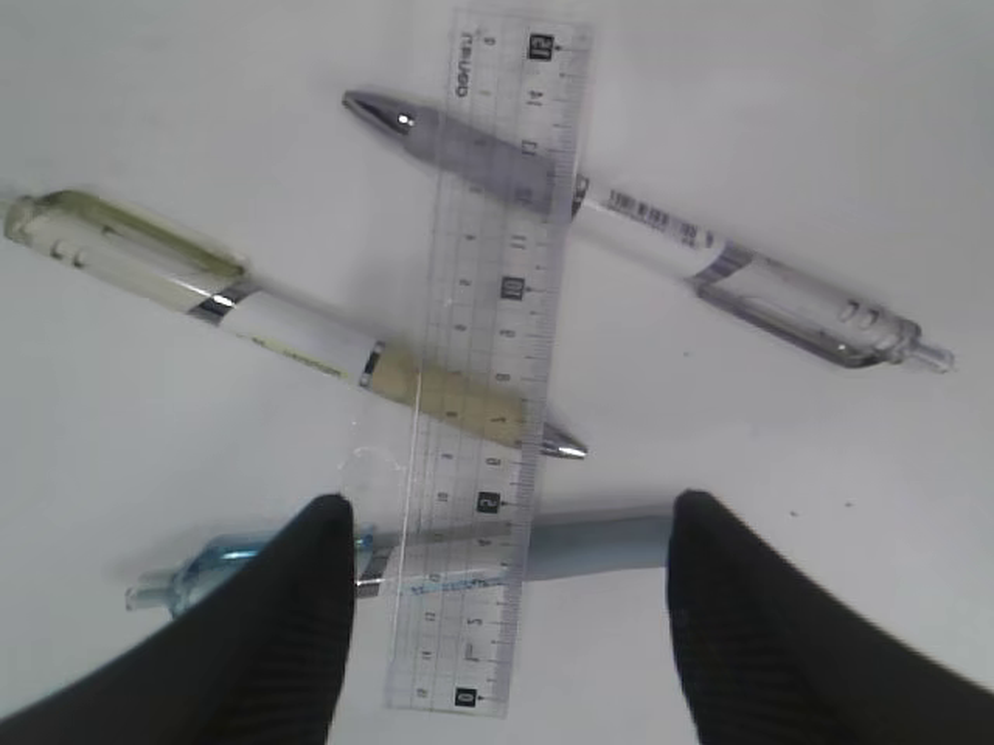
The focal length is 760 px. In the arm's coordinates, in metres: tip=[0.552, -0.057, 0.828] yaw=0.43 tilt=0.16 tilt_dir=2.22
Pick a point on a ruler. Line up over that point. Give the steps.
Ruler: at (490, 373)
Where the gripper would land: (516, 443)
Gap right in the picture ≈ -0.005 m
Gap up in the picture ≈ 0.015 m
Picture right, in the arm's axes = (cos(yaw), sin(yaw)) = (cos(0.43), sin(0.43)) = (0.909, 0.417)
Picture up, in the arm's axes = (-sin(yaw), cos(yaw)) = (-0.417, 0.909)
Move = gap right · picture right + gap up · picture up = -0.005 · (0.909, 0.417) + 0.015 · (-0.417, 0.909) = (-0.011, 0.012) m
Target = tip + move = (0.552, -0.057) + (-0.011, 0.012) = (0.541, -0.045) m
Distance to move = √((-0.011)² + 0.012²) = 0.016 m
Lined up already (within 0.02 m)? 0.016 < 0.02, so yes
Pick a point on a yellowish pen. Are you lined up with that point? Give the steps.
Yellowish pen: at (295, 334)
Where the gripper would land: (516, 443)
Gap right in the picture ≈ -0.047 m
Gap up in the picture ≈ 0.024 m
Picture right, in the arm's axes = (cos(yaw), sin(yaw)) = (cos(0.43), sin(0.43)) = (0.909, 0.417)
Picture up, in the arm's axes = (-sin(yaw), cos(yaw)) = (-0.417, 0.909)
Move = gap right · picture right + gap up · picture up = -0.047 · (0.909, 0.417) + 0.024 · (-0.417, 0.909) = (-0.053, 0.002) m
Target = tip + move = (0.552, -0.057) + (-0.053, 0.002) = (0.499, -0.055) m
Distance to move = √((-0.053)² + 0.002²) = 0.053 m
Lined up (within 0.02 m)? 0.053 ≥ 0.02, so no
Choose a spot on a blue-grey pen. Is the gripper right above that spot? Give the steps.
Blue-grey pen: at (466, 562)
Where the gripper would land: (516, 443)
Gap right in the picture ≈ -0.011 m
Gap up in the picture ≈ -0.029 m
Picture right, in the arm's axes = (cos(yaw), sin(yaw)) = (cos(0.43), sin(0.43)) = (0.909, 0.417)
Picture up, in the arm's axes = (-sin(yaw), cos(yaw)) = (-0.417, 0.909)
Move = gap right · picture right + gap up · picture up = -0.011 · (0.909, 0.417) + (-0.029) · (-0.417, 0.909) = (0.002, -0.031) m
Target = tip + move = (0.552, -0.057) + (0.002, -0.031) = (0.554, -0.088) m
Distance to move = √(0.002² + (-0.031)²) = 0.031 m
Lined up (within 0.02 m)? 0.031 ≥ 0.02, so no
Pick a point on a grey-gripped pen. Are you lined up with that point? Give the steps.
Grey-gripped pen: at (653, 233)
Where the gripper would land: (516, 443)
Gap right in the picture ≈ 0.028 m
Gap up in the picture ≈ 0.046 m
Picture right, in the arm's axes = (cos(yaw), sin(yaw)) = (cos(0.43), sin(0.43)) = (0.909, 0.417)
Picture up, in the arm's axes = (-sin(yaw), cos(yaw)) = (-0.417, 0.909)
Move = gap right · picture right + gap up · picture up = 0.028 · (0.909, 0.417) + 0.046 · (-0.417, 0.909) = (0.006, 0.053) m
Target = tip + move = (0.552, -0.057) + (0.006, 0.053) = (0.558, -0.004) m
Distance to move = √(0.006² + 0.053²) = 0.053 m
Lined up (within 0.02 m)? 0.053 ≥ 0.02, so no
